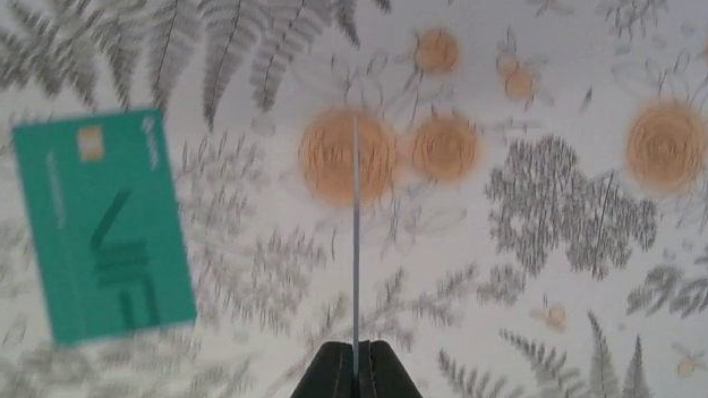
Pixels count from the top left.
Q: Relative to my gripper, is the teal card at pixel (102, 225) on the left or the right?
A: Left.
Q: If I'm looking through this camera, how far away is the thin card at pixel (355, 236)?
A: About 7.7in.
Q: Question for the scene: gripper goes 7in ahead in its facing direction — is the teal card at pixel (102, 225) still beyond it?
A: No.
Q: Is the thin card at pixel (355, 236) on the gripper's line, within 2in?
A: Yes.
